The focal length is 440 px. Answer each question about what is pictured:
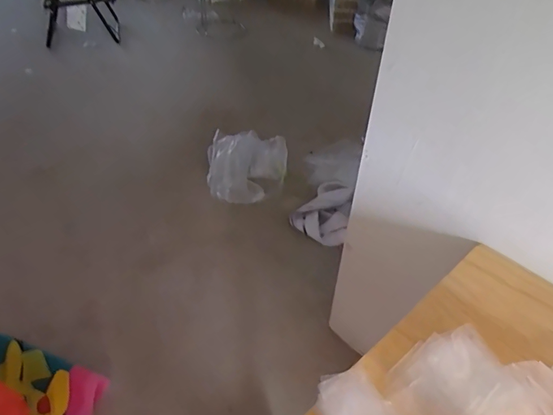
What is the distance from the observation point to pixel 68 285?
1.584 meters

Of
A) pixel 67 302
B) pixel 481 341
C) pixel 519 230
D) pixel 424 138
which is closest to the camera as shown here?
pixel 481 341

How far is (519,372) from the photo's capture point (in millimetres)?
506

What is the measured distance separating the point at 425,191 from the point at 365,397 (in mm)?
393

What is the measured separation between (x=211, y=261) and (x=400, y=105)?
1.030m

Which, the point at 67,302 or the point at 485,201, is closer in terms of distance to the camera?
the point at 485,201

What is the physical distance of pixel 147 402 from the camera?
3.542ft

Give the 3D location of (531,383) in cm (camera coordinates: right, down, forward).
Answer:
(29.3, 20.2, 49.9)

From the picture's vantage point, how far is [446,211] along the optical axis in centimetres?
76.2

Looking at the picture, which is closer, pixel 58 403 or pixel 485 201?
pixel 485 201

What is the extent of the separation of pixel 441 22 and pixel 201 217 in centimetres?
113.9

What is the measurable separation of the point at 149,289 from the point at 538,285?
4.343 feet

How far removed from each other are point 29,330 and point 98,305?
249 mm

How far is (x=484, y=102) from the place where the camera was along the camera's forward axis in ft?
2.118

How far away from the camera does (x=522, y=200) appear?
0.657m

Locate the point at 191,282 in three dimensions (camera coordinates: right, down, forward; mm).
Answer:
(-311, 274, 1592)

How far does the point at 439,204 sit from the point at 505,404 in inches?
14.03

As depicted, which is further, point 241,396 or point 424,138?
point 241,396

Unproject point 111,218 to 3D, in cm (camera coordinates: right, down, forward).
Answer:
(-62.8, 4.2, 165.4)

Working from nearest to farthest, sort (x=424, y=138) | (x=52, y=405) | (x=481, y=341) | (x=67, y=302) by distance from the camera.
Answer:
(x=481, y=341) < (x=424, y=138) < (x=52, y=405) < (x=67, y=302)

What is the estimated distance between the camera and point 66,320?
1.589 metres

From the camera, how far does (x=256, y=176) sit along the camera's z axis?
1.625 meters

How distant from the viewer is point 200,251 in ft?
5.285
